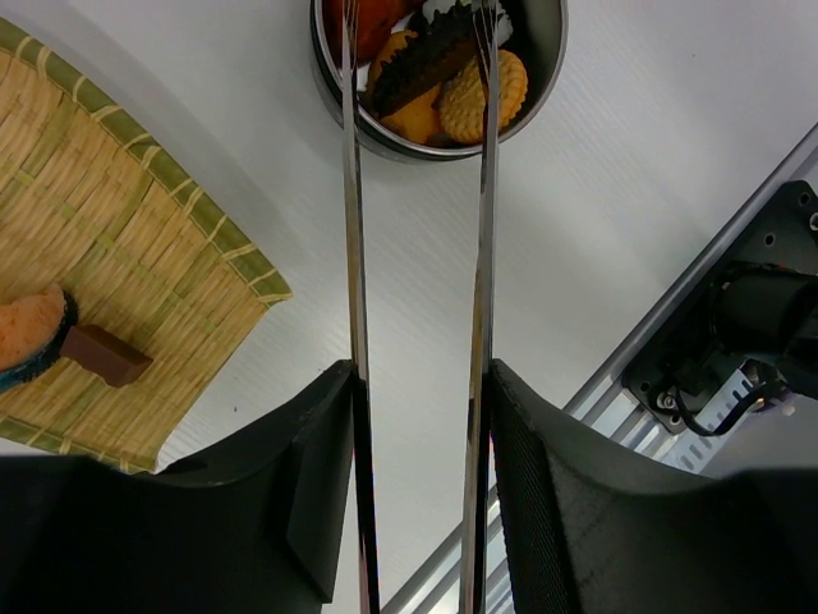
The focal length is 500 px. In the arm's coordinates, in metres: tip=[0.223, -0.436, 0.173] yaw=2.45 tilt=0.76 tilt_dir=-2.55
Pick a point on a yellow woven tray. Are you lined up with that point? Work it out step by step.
Yellow woven tray: at (128, 232)
Where the gripper would land, going straight down: (351, 302)
Gap right in the image ≈ -0.114 m
Gap up in the image ≈ 0.042 m
Image right, in the arm's axes = (cos(yaw), sin(yaw)) = (cos(2.45), sin(2.45)) = (-0.770, 0.638)
Image up, in the arm's axes = (-sin(yaw), cos(yaw)) = (-0.638, -0.770)
Move = gap right × image right + gap up × image up = -0.114 × (-0.770, 0.638) + 0.042 × (-0.638, -0.770) = (0.061, -0.105) m
Target = tip + move = (0.223, -0.436) + (0.061, -0.105) = (0.284, -0.541) m
Length of the move = √(0.061² + (-0.105)²) = 0.121 m
Lined up (within 0.02 m)? 0.121 ≥ 0.02, so no
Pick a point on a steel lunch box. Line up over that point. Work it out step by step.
Steel lunch box: at (384, 138)
Where the gripper would land, going straight down: (351, 302)
Gap right in the image ≈ 0.009 m
Gap up in the image ≈ 0.084 m
Image right, in the arm's axes = (cos(yaw), sin(yaw)) = (cos(2.45), sin(2.45)) = (-0.770, 0.638)
Image up, in the arm's axes = (-sin(yaw), cos(yaw)) = (-0.638, -0.770)
Move = gap right × image right + gap up × image up = 0.009 × (-0.770, 0.638) + 0.084 × (-0.638, -0.770) = (-0.061, -0.059) m
Target = tip + move = (0.223, -0.436) + (-0.061, -0.059) = (0.162, -0.495) m
Length of the move = √((-0.061)² + (-0.059)²) = 0.085 m
Lined up before the move (within 0.02 m)? 0.085 ≥ 0.02, so no
